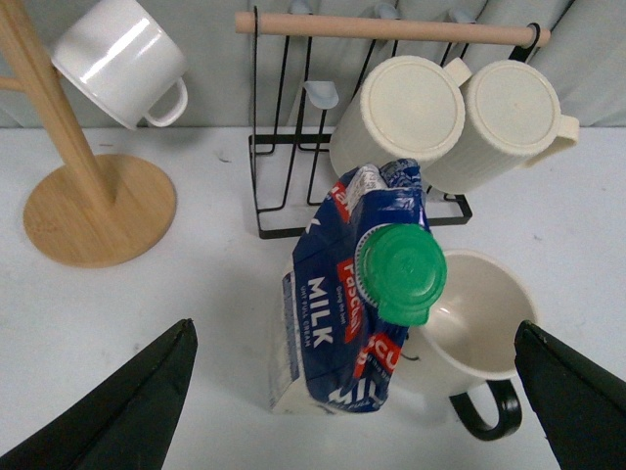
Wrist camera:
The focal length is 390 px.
Give the pixel coordinates of a white mug. -> (122, 59)
Work out how far the spot at (597, 30) is from the camera's viewpoint. Give it in m. Number only. -> 0.377
Straight-line distance, the spot at (220, 444) to the spot at (436, 401) in m? Number only. -> 0.168
Where in the image can you see the wooden mug tree? -> (99, 201)
Point to the milk. -> (337, 328)
